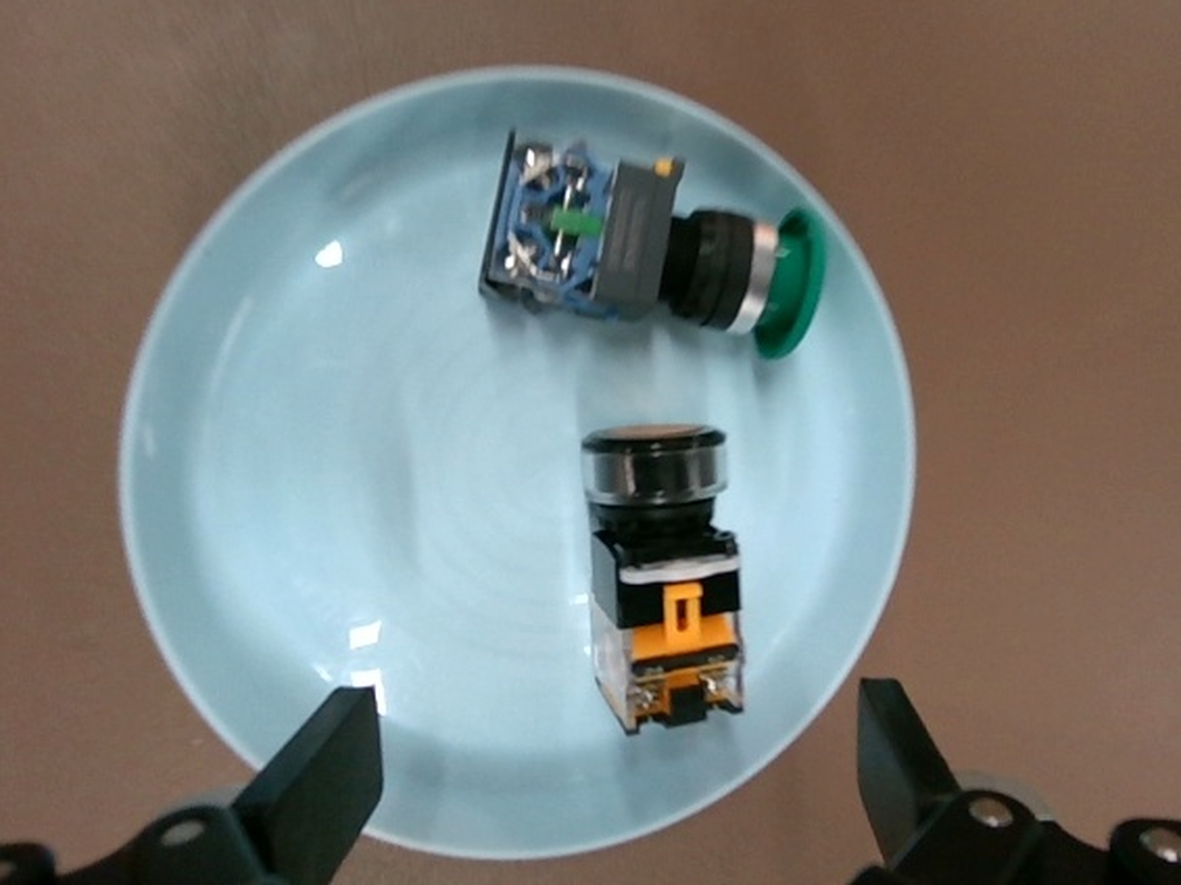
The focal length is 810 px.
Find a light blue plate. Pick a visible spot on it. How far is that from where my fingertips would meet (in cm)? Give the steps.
Where the fingertips would meet: at (624, 699), depth ~ 16.4 cm
Light blue plate: at (355, 499), depth ~ 18.9 cm
Forward = object depth - fingertip depth = 18.9 - 16.4 = 2.5 cm
Right of the fingertips ~ -6.5 cm
Down from the fingertips ~ -3.7 cm
Distance = sqrt(forward**2 + right**2 + down**2) = sqrt(2.5**2 + (-6.5)**2 + (-3.7)**2) = 7.9 cm
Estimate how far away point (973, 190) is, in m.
0.243
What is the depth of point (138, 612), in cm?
17.9
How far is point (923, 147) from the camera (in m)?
0.237
